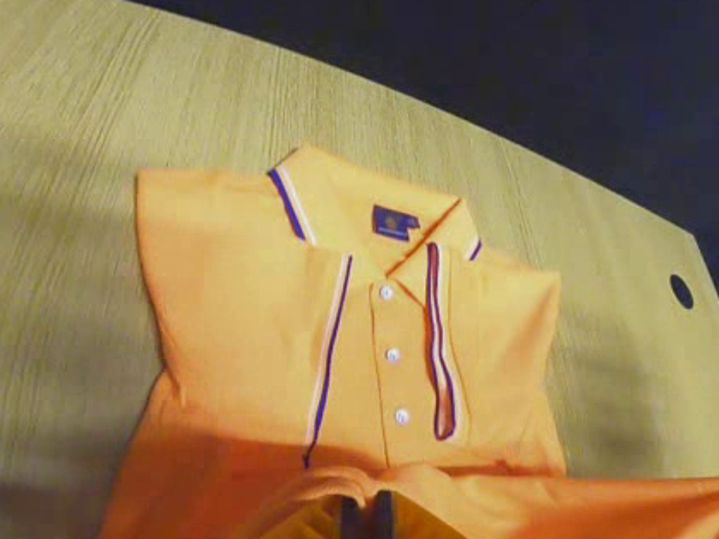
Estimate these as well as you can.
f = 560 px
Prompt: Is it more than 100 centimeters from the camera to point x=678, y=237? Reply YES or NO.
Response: NO

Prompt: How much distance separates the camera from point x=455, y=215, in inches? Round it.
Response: 19 inches

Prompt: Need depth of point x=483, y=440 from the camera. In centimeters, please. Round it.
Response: 37 centimeters

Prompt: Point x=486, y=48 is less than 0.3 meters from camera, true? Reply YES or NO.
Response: NO

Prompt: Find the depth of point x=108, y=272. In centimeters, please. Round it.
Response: 31 centimeters

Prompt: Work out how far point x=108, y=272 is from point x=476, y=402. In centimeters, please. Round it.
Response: 27 centimeters

